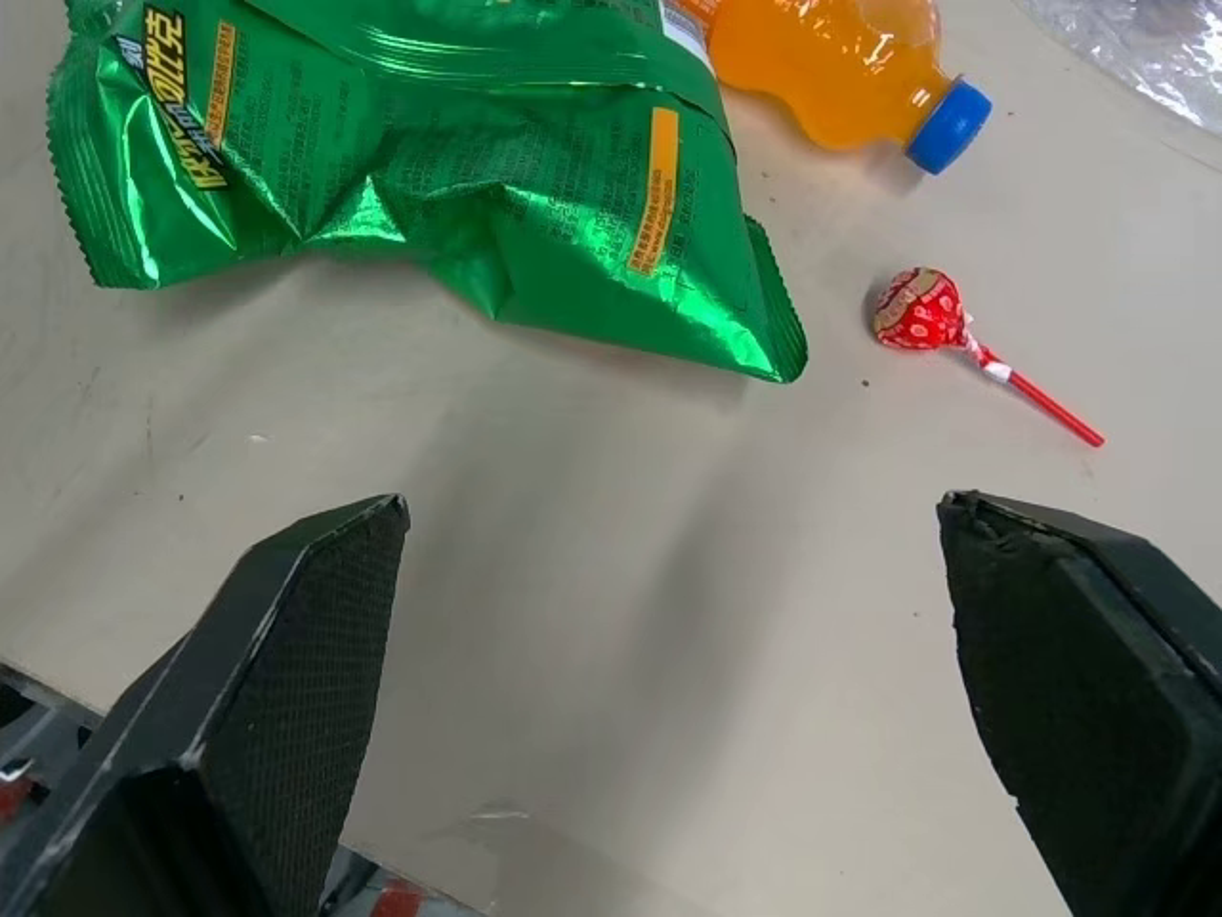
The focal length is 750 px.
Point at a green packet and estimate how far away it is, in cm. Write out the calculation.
Location: (531, 148)
Edge pixels: (48, 96), (738, 194)
Size in pixels = sqrt((738 - 48)**2 + (194 - 96)**2) = 697 px
Actual size ~ 15.0 cm
Depth = focal length * actual size / size in pixels = 750 * 15.0 / 697 = 16.1 cm
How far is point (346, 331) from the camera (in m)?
0.191
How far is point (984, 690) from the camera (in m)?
0.086
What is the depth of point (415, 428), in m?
0.189
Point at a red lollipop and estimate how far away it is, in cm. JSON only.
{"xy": [919, 316], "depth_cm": 22.1}
